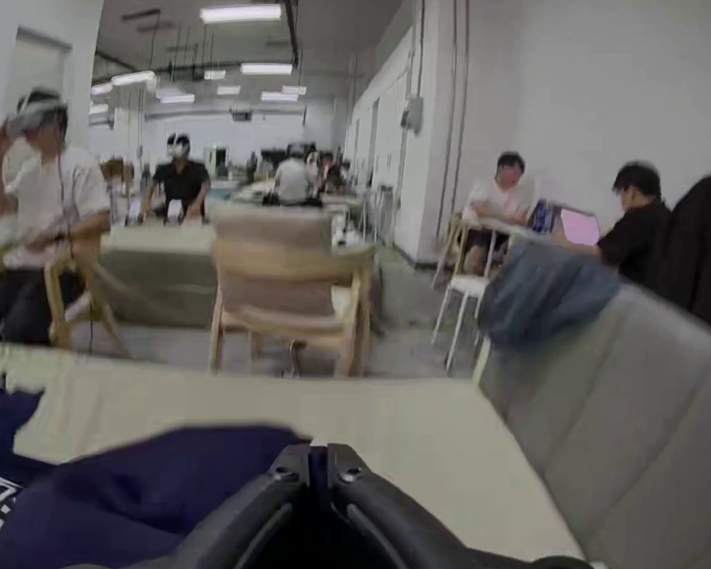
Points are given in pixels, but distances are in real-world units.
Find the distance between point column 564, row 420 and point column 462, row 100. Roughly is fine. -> ~3.2m.
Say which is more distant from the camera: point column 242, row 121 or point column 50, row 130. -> Point column 242, row 121.
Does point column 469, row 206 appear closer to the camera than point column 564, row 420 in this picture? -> No.
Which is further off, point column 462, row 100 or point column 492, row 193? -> Point column 462, row 100.
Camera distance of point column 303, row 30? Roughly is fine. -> ~6.0m.
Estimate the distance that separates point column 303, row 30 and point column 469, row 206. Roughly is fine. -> ~6.4m.
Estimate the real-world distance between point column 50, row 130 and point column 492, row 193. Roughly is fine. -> ~2.7m.
